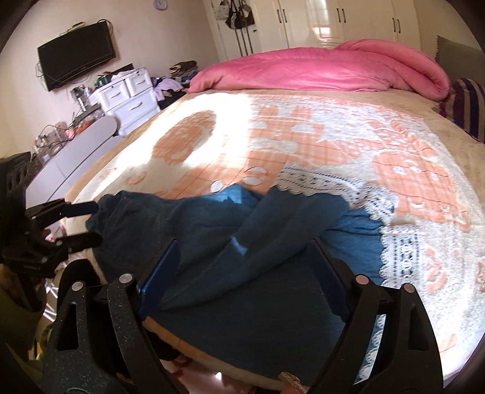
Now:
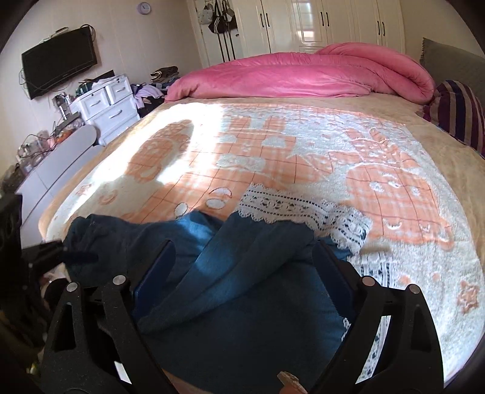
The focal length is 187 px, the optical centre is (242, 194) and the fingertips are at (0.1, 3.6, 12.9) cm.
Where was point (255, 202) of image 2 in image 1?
[293, 178]
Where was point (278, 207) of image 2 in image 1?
[314, 183]
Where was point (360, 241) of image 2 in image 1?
[390, 214]
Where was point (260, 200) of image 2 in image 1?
[297, 176]
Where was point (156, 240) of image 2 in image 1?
[194, 214]
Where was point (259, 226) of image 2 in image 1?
[300, 198]
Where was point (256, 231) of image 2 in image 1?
[297, 202]
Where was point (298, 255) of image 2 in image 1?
[336, 224]
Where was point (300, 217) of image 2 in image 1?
[336, 190]
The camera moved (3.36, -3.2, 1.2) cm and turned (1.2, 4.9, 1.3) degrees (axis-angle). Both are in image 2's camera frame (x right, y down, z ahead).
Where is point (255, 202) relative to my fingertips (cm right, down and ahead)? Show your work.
Match in image 1: (293, 178)
Lens distortion: small
With the camera's turn undone = (293, 178) rotated by (-1.2, -4.9, -1.3) degrees = (276, 181)
Parallax in x = 276 − 255 = 21 px
Pixels from centre = 276 − 242 = 34 px
Depth = (focal length × move right − pixels from centre × move ahead) / parallax = (187 × 3.36 − 34 × 1.2) / 21 = (628.32 − 40.8) / 21 = 587.52 / 21 = 28.0 cm
Right of the camera = (x − centre x) × depth / focal length = (255 − 242) × 28.0 / 187 = 1.9 cm
Down from the camera = (y − centre y) × depth / focal length = (202 − 194) × 28.0 / 187 = 1.2 cm
From the fingertips = (right, down, depth) − fingertips = (1.9, 1.2, 28.0) − (0.1, 3.6, 12.9) = (1.8, -2.4, 15.1) cm
Is that point where the fingertips would close? no
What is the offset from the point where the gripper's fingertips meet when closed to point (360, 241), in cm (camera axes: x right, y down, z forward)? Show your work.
Match in image 1: (390, 214)
Lens distortion: too large to triangulate
Estimated depth ≈ 19.6 cm
Right of the camera ≈ 14.9 cm
Down from the camera ≈ 6.0 cm
From the fingertips = (right, down, depth) − fingertips = (14.9, 6.0, 19.6) − (0.1, 3.6, 12.9) = (14.8, 2.4, 6.7) cm
Is that point where the fingertips would close? no
